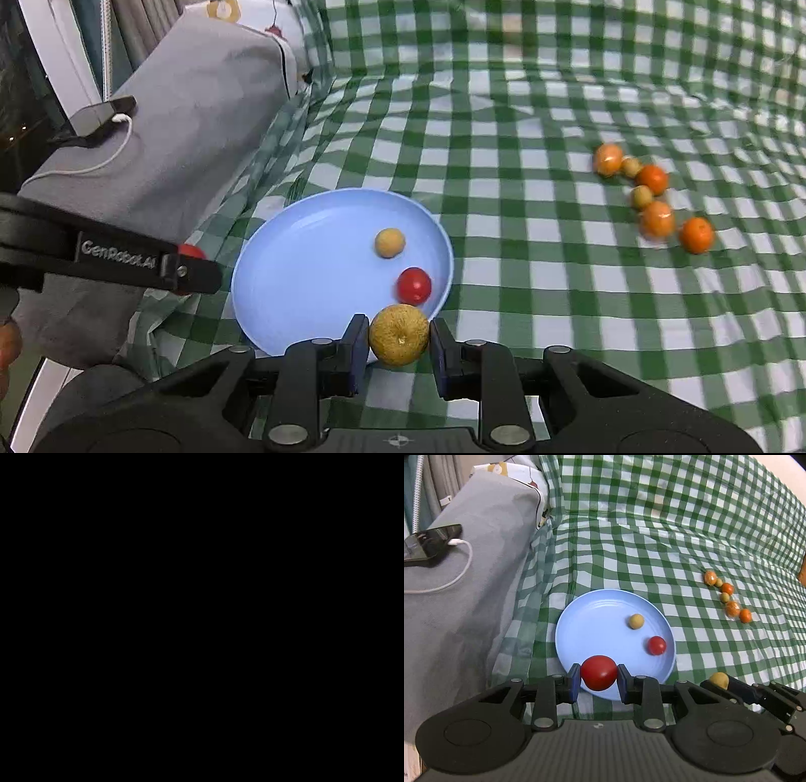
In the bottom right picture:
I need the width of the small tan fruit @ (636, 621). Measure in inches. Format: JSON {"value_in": 1.2}
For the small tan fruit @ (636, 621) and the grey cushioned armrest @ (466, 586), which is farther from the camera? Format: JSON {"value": "small tan fruit"}
